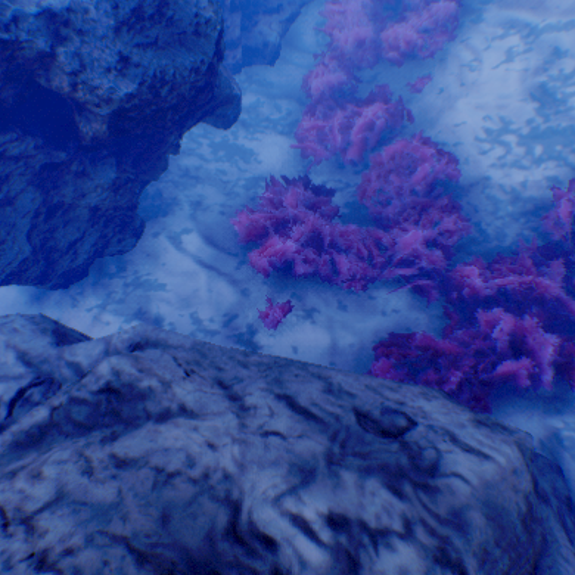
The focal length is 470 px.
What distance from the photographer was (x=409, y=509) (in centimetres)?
249

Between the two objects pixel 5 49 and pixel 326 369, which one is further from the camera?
pixel 5 49

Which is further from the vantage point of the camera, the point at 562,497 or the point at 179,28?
the point at 179,28

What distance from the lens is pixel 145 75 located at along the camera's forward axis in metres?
5.12

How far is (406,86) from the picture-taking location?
27.4 ft

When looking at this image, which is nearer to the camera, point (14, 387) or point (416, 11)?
point (14, 387)

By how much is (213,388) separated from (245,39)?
8.68 m

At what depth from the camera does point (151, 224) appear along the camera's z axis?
763 centimetres

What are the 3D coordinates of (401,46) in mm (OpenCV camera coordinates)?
(2038, -4341, 8343)

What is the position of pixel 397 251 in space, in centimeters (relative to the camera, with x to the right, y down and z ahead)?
(150, -51, 655)

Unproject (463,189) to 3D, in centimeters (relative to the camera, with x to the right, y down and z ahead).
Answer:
(271, -153, 733)

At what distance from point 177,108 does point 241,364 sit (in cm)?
366

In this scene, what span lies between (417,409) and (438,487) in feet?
2.51

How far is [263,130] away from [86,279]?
14.9ft

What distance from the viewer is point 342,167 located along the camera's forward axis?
8285 mm

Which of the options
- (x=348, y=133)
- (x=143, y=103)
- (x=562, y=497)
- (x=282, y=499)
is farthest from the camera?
(x=348, y=133)

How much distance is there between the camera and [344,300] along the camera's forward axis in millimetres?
6318

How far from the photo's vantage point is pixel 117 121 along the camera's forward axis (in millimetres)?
5398

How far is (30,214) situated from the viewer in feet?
19.2

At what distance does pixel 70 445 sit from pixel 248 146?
7456 millimetres

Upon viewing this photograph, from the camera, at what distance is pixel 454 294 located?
6237 millimetres

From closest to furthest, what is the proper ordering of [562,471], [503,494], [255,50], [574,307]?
[503,494] < [562,471] < [574,307] < [255,50]

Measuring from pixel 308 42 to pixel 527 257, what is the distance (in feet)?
21.3
